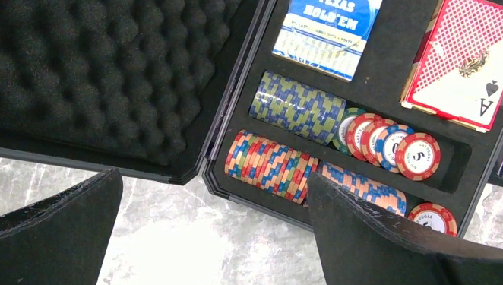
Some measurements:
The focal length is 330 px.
How far is the blue card box @ 334,13 from me, looking through this camera? Use centimetres.
25.5 cm
From where this photo was taken, how far away is the red card box @ 468,55? Use centimetres.
25.5 cm
Give me the depth of pixel 317,35. Use centimetres.
25.6 cm
